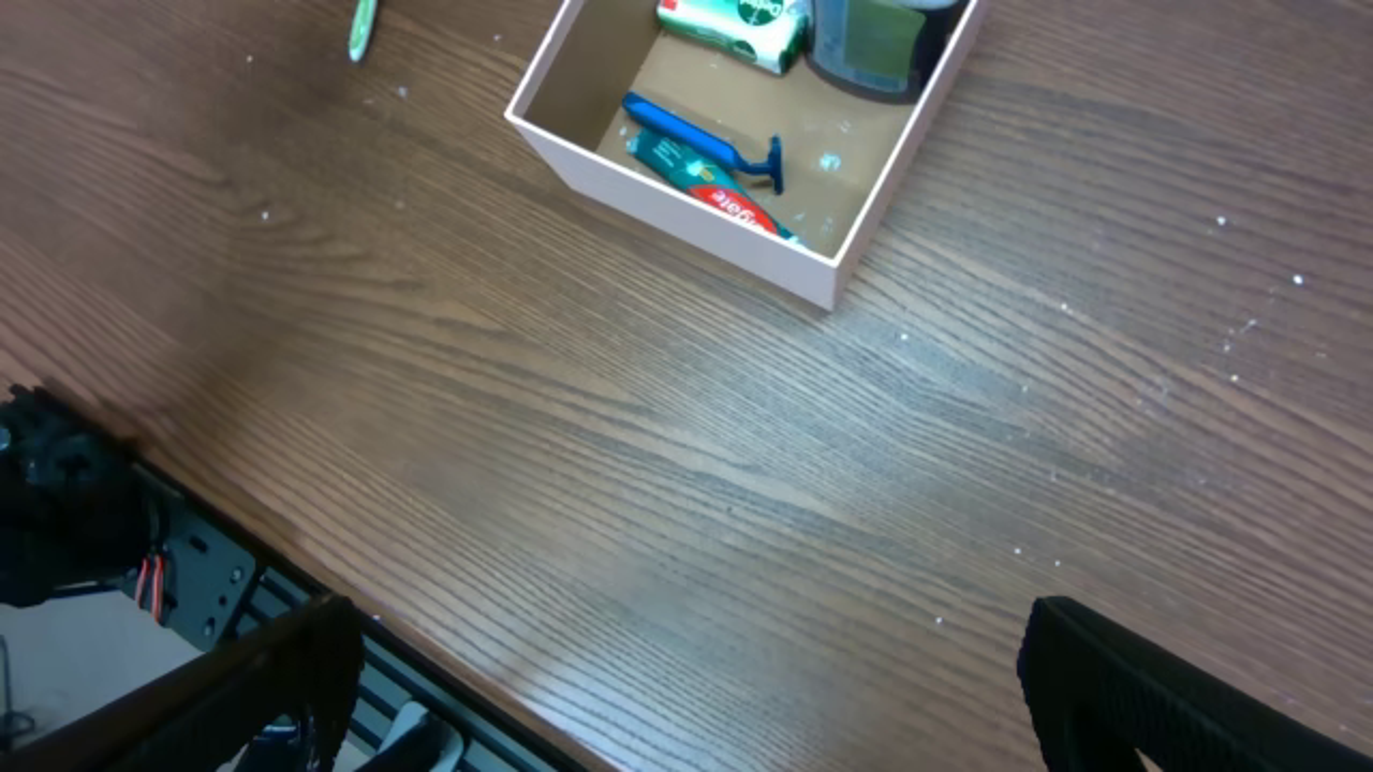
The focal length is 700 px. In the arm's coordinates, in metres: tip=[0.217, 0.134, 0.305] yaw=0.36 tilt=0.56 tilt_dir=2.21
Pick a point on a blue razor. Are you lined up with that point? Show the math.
Blue razor: at (678, 129)
Where the gripper would land: (774, 498)
Error right in the picture ≈ -0.054 m
Error up in the picture ≈ 0.219 m
Picture right, in the arm's axes = (cos(yaw), sin(yaw)) = (cos(0.36), sin(0.36)) = (0.936, 0.352)
Picture up, in the arm's axes = (-sin(yaw), cos(yaw)) = (-0.352, 0.936)
Move = error right × picture right + error up × picture up = -0.054 × (0.936, 0.352) + 0.219 × (-0.352, 0.936) = (-0.128, 0.186) m
Goal = tip + move = (0.217, 0.134) + (-0.128, 0.186) = (0.089, 0.320) m
Length of the move = √((-0.128)² + 0.186²) = 0.226 m
Lined up (within 0.02 m)? 0.226 ≥ 0.02, so no
